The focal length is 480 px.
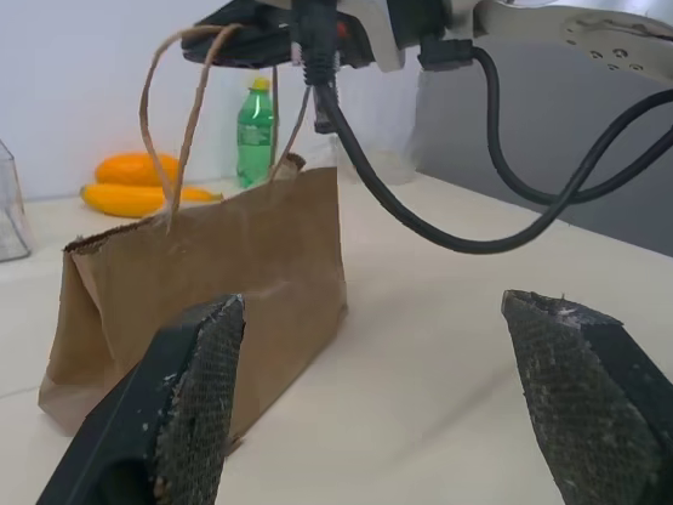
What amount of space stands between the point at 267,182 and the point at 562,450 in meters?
0.24

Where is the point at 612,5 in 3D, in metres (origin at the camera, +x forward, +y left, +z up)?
(0.201, -0.117, 0.105)

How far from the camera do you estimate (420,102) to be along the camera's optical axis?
3.021 ft

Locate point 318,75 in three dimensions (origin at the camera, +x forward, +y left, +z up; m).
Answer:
(0.188, 0.007, 0.069)

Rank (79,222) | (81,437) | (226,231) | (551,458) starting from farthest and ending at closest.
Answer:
(79,222) → (226,231) → (551,458) → (81,437)

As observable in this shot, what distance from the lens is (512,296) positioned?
0.10 metres

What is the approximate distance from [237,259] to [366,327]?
15.2cm

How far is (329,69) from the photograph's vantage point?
188 millimetres

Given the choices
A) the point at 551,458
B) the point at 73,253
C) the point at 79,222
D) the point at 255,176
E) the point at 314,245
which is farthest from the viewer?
the point at 255,176

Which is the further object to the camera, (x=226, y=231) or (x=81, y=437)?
(x=226, y=231)

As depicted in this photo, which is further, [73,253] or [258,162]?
[258,162]

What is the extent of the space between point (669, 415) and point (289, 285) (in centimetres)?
26.4

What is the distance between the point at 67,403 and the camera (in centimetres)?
24.8

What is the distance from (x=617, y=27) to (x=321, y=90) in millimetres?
136

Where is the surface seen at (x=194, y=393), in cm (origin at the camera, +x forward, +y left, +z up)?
(6.9, 2.1, -2.1)

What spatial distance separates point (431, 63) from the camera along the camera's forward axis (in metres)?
0.24

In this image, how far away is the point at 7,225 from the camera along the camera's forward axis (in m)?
0.48

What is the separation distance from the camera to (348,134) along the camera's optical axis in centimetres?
20.0

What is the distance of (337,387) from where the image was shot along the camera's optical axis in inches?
12.44

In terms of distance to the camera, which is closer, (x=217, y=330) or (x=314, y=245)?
(x=217, y=330)

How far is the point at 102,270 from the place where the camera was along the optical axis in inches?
7.91

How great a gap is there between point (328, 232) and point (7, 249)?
34.1 cm

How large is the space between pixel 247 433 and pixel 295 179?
160 mm
